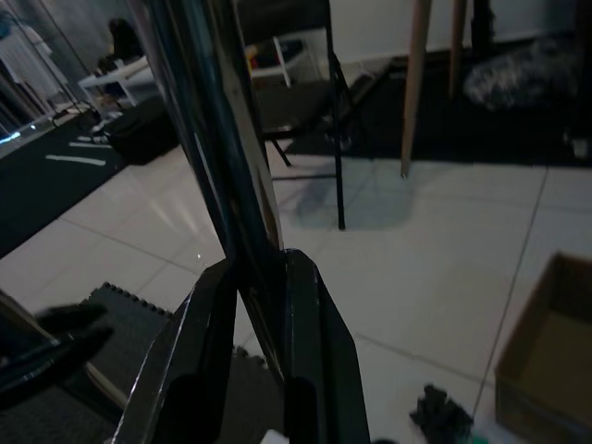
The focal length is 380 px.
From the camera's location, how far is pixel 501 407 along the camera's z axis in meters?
0.665

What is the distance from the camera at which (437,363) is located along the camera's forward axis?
83.9cm

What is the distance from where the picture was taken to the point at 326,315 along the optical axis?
83mm

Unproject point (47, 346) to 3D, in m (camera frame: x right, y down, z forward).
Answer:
(-0.137, 0.066, 0.201)

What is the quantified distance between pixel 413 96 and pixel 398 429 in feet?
3.167

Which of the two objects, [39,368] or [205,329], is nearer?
[205,329]

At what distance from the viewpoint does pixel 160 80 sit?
77 mm

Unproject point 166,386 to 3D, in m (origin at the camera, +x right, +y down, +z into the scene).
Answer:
(-0.023, 0.028, 0.064)

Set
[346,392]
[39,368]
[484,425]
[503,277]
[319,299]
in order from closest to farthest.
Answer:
[346,392] → [319,299] → [39,368] → [484,425] → [503,277]

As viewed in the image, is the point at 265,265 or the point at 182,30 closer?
the point at 182,30

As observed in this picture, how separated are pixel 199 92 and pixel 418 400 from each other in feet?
2.718

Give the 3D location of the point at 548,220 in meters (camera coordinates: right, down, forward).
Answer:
(0.692, -0.012, 1.025)

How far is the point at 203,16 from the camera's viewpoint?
7.0cm

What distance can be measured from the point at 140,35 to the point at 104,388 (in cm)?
24.2

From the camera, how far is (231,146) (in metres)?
0.082

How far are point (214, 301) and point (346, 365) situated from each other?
0.033 meters

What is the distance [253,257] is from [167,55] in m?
0.048

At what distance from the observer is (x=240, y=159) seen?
0.083m

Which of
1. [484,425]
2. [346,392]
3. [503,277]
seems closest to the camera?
[346,392]

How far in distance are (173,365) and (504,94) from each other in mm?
1714

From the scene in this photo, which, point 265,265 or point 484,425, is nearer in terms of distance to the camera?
point 265,265

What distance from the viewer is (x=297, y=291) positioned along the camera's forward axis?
0.087 metres

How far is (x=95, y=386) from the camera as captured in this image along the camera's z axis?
0.771 feet
